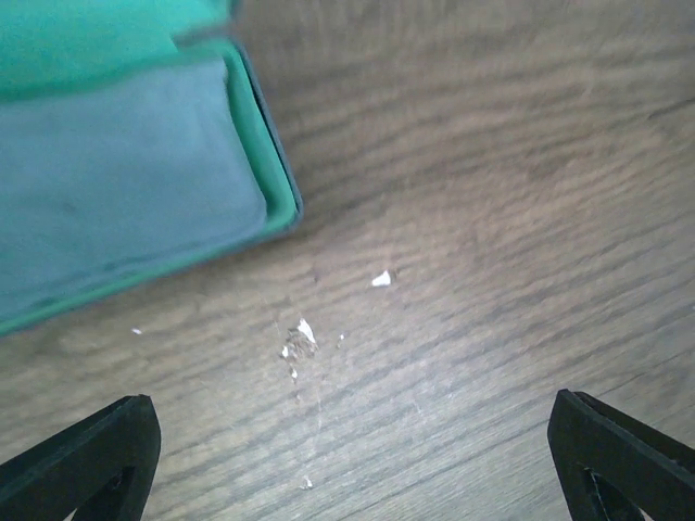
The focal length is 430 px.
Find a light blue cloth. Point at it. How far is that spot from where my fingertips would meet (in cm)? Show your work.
Where the fingertips would meet: pixel (354, 419), depth ≈ 9.5 cm
Light blue cloth: pixel (126, 176), depth ≈ 14.0 cm
Ahead = object depth - fingertip depth = 14.0 - 9.5 = 4.5 cm
Right of the fingertips ≈ -7.5 cm
Down from the fingertips ≈ -6.4 cm
Straight-line distance = √(ahead² + right² + down²) = √(4.5² + (-7.5)² + (-6.4)²) = 10.8 cm
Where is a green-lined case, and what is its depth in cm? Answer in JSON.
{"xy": [66, 48], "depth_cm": 12.2}
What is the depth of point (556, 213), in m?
0.192
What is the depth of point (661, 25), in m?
0.198
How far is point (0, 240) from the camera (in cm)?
13.1
